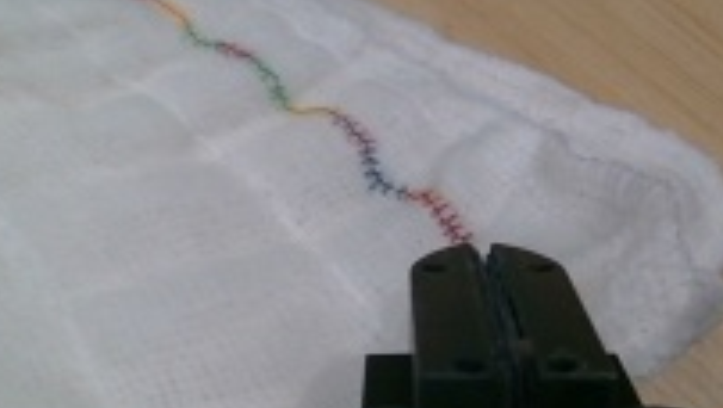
Along the optical axis, what's the offset from the cloth at <51, 291> to point <137, 55>? Answer: ~4.3 cm
Depth reading at point <427, 73>? Answer: ~18.1 cm
Give me the range from the camera to point <5, 80>. Answer: ~17.3 cm
Please report the distance between the lens and point <338, 23>. Answer: ~18.9 cm
